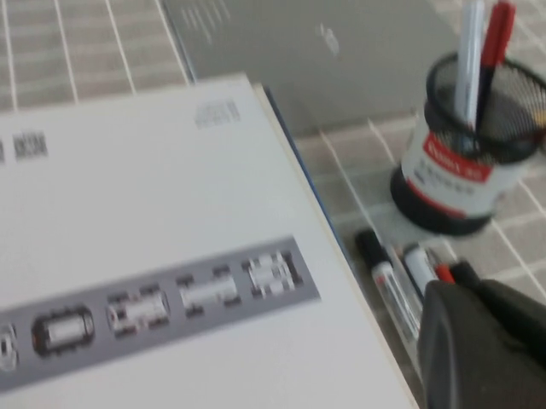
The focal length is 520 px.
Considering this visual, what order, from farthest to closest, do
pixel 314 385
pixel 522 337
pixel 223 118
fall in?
pixel 223 118
pixel 314 385
pixel 522 337

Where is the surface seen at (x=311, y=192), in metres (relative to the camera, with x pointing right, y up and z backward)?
(0.029, 0.012, -0.340)

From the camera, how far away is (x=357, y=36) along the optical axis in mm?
531

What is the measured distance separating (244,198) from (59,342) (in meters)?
0.136

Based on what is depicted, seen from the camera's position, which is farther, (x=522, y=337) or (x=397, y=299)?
(x=397, y=299)

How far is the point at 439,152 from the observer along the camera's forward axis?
347 millimetres

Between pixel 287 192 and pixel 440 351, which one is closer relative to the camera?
pixel 440 351

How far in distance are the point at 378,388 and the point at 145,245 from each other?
151mm

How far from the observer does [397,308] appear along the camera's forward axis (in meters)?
0.339

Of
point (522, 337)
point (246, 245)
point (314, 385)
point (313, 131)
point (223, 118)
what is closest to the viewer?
point (522, 337)

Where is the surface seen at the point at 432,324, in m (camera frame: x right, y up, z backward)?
(0.035, -0.024, -0.112)

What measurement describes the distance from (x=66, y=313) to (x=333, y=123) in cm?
27.9

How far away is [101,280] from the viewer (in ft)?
0.937

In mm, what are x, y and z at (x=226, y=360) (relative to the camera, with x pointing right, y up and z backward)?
(-21, -77, -267)

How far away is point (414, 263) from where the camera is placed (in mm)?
364

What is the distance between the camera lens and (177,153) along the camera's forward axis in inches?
13.67

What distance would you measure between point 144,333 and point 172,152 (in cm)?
12.9

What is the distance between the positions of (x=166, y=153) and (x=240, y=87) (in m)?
0.086

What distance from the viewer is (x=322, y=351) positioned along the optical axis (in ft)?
0.909

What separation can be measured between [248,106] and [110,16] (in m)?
0.223

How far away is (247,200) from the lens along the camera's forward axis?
0.330m

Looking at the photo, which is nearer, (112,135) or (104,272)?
(104,272)

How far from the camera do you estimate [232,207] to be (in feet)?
1.068
